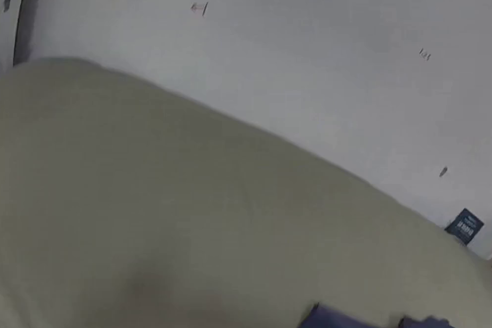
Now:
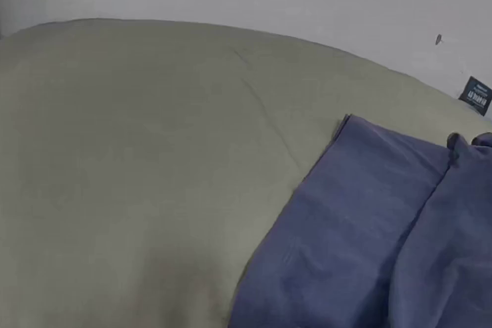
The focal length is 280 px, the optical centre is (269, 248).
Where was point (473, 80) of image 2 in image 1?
[465, 212]
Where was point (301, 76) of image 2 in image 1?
[290, 227]
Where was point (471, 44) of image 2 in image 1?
[473, 179]
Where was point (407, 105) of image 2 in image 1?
[385, 260]
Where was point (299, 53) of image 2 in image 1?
[300, 179]
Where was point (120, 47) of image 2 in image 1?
[130, 142]
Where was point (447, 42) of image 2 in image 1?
[451, 175]
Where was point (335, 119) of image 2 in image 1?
[302, 301]
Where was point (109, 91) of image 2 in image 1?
[104, 230]
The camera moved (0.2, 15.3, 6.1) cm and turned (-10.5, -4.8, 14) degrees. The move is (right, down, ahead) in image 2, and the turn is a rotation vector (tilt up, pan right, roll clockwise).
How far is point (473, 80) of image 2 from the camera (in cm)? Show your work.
Match in image 1: (465, 212)
Lens distortion: too large to triangulate
Depth ≈ 80.4 cm
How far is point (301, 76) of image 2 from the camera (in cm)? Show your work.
Match in image 1: (290, 227)
Lens distortion: too large to triangulate
Depth ≈ 41.3 cm
